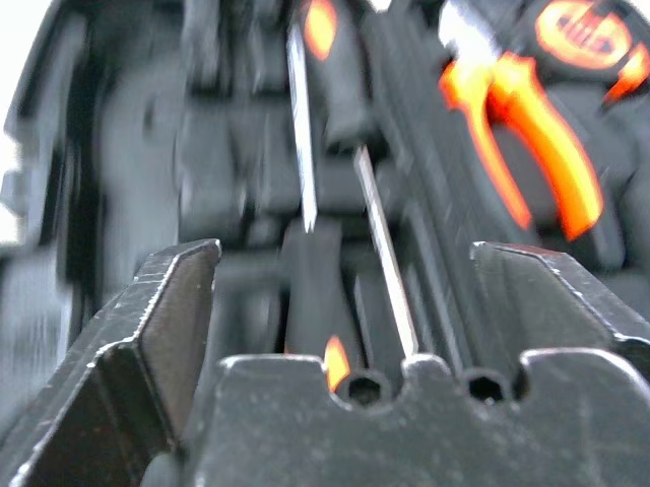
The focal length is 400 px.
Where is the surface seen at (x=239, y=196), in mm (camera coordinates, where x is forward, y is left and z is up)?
(138, 28, 15)

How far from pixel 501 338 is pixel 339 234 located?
6.2 cm

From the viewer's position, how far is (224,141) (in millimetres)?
148

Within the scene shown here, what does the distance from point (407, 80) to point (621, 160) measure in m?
0.093

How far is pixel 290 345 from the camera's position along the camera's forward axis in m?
0.119

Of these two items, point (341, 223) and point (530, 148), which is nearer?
point (341, 223)

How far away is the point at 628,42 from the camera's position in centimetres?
19.9

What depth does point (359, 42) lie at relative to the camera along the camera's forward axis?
0.179m

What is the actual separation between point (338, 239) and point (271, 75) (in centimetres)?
8.7

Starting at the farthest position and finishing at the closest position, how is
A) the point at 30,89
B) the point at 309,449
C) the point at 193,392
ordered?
the point at 30,89
the point at 193,392
the point at 309,449

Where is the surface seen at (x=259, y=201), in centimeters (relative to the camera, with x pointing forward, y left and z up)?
(14.0, 2.1, 1.3)

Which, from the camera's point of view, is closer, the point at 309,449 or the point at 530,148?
the point at 309,449

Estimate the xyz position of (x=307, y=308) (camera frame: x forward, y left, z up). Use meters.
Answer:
(0.122, 0.004, -0.021)

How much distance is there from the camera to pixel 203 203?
0.135 meters

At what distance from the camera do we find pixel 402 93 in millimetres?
166

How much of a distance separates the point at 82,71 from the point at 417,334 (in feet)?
0.534

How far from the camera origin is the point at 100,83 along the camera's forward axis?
6.72 inches

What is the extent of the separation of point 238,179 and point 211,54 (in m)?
0.066

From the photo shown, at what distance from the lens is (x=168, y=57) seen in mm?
183

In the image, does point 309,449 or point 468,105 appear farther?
point 468,105

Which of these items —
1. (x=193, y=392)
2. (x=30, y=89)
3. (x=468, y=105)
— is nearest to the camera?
(x=193, y=392)

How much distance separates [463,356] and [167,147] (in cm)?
13.4

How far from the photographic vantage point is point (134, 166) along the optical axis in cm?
15.7
